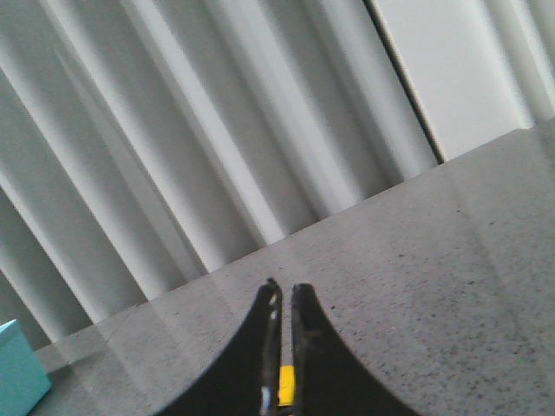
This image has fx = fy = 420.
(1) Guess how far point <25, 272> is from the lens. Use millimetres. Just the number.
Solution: 769
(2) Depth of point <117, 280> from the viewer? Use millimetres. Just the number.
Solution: 766
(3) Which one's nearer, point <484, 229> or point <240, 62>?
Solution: point <484, 229>
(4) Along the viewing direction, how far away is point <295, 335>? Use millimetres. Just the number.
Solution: 85
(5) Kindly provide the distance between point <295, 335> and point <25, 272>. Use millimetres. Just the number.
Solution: 832
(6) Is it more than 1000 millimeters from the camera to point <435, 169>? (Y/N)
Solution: N
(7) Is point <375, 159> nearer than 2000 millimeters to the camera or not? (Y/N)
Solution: Y
